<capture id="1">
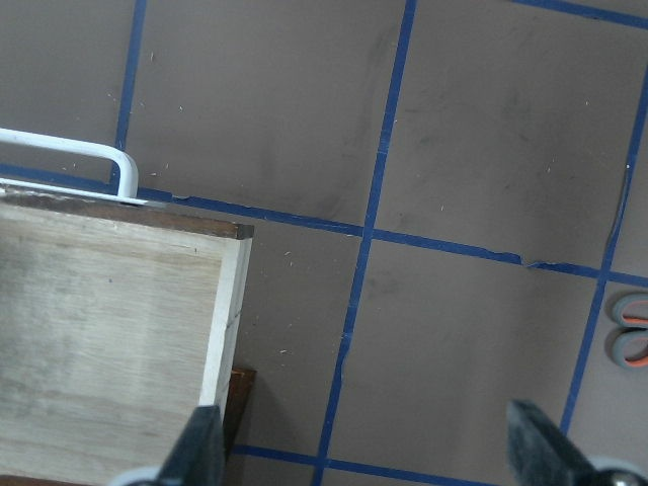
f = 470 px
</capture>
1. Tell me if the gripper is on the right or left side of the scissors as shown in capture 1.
left
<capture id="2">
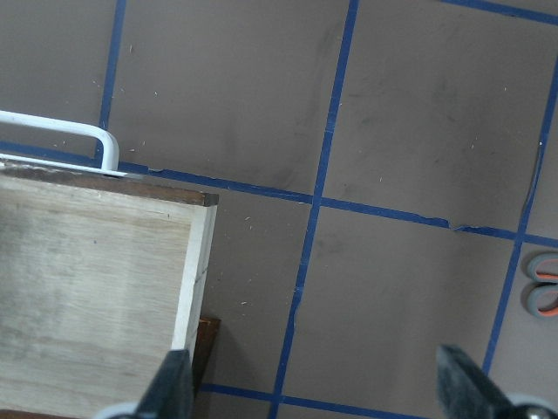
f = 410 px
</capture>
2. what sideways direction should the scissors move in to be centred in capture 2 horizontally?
left
